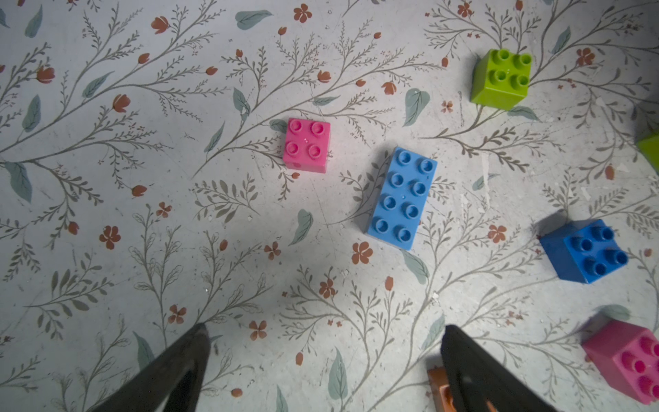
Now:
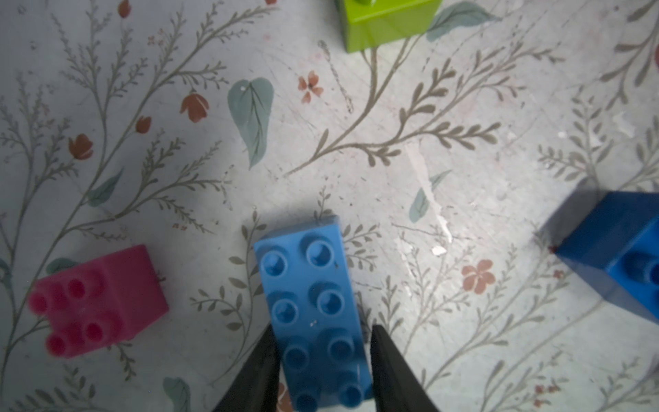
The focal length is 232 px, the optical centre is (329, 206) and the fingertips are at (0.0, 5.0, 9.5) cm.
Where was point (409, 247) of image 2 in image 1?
[467, 201]
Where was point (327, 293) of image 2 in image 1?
[420, 183]
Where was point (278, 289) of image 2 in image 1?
[397, 171]
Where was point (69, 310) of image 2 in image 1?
[309, 135]
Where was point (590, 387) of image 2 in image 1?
[539, 325]
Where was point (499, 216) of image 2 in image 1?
[516, 207]
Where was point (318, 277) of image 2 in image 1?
[418, 177]
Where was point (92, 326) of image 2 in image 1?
[316, 148]
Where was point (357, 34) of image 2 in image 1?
[481, 95]
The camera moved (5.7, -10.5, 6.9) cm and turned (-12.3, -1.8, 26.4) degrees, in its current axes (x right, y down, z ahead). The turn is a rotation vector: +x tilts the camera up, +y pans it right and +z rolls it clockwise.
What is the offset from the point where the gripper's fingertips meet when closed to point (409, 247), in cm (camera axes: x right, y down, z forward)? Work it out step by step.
Same point in image 1: (467, 201)
Lens distortion: small
Corrected for the turn = (467, 201) rotated by (12.3, 1.8, -26.4) degrees = (455, 83)
Disparity in y = 83 − 247 = -164 px
Pixels from centre = 83 − 206 = -123 px
Depth = (focal length × move down − pixels from centre × move ahead) ÷ disparity = (232 × (-10.5) − (-123) × 6.9) ÷ (-164) = (-2436 − (-848.7)) ÷ (-164) = -1587.3 ÷ (-164) = 9.7 cm
Right of the camera = (x − centre x) × depth ÷ focal length = (409 − 329) × 9.7 ÷ 232 = 3.3 cm
Down from the camera = (y − centre y) × depth ÷ focal length = (247 − 206) × 9.7 ÷ 232 = 1.7 cm
From the fingertips = (right, down, depth) − fingertips = (3.3, 1.7, 9.7) − (0.0, 5.0, 9.5) = (3.3, -3.3, 0.2) cm
Between the fingers? no
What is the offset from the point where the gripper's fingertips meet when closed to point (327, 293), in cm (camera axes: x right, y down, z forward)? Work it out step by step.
Same point in image 1: (420, 183)
Lens distortion: small
Corrected for the turn = (420, 183) rotated by (12.3, 1.8, -26.4) degrees = (401, 88)
Disparity in y = 88 − 293 = -205 px
Pixels from centre = 88 − 206 = -118 px
Depth = (focal length × move down − pixels from centre × move ahead) ÷ disparity = (232 × (-10.5) − (-118) × 6.9) ÷ (-205) = (-2436 − (-814.2)) ÷ (-205) = -1621.8 ÷ (-205) = 7.9 cm
Right of the camera ≈ -0.1 cm
Down from the camera ≈ 2.8 cm
From the fingertips = (right, down, depth) − fingertips = (-0.1, 2.8, 7.9) − (0.0, 5.0, 9.5) = (-0.1, -2.2, -1.6) cm
Between the fingers? no
